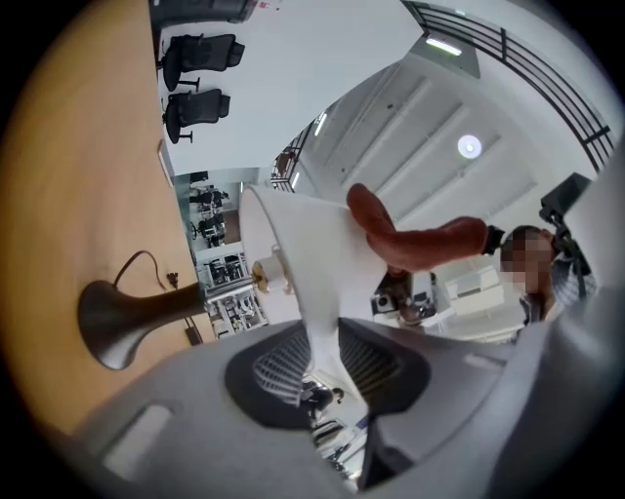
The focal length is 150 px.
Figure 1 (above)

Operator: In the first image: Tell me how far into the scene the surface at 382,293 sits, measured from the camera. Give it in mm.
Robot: That's 186 millimeters.
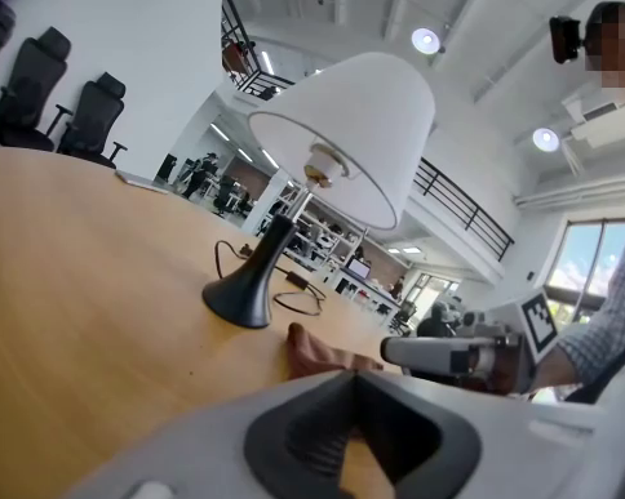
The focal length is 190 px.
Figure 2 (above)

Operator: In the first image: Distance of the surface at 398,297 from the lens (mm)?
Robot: I'd estimate 174 millimeters.
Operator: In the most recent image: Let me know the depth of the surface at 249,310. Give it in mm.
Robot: Roughly 215 millimeters from the viewpoint.
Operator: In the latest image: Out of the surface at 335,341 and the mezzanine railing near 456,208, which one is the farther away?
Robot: The mezzanine railing near 456,208 lies farther out.
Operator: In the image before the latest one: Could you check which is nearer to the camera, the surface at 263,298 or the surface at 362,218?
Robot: Pretty sure it's the surface at 362,218.
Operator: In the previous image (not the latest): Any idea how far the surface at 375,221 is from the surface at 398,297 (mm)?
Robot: approx 135 millimeters
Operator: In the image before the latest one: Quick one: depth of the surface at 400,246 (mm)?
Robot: The camera is 82 millimeters from the surface at 400,246.
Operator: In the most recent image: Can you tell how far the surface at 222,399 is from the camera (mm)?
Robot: 109 millimeters, roughly.
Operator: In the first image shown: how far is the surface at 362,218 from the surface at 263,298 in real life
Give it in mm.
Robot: Somewhere around 160 millimeters.
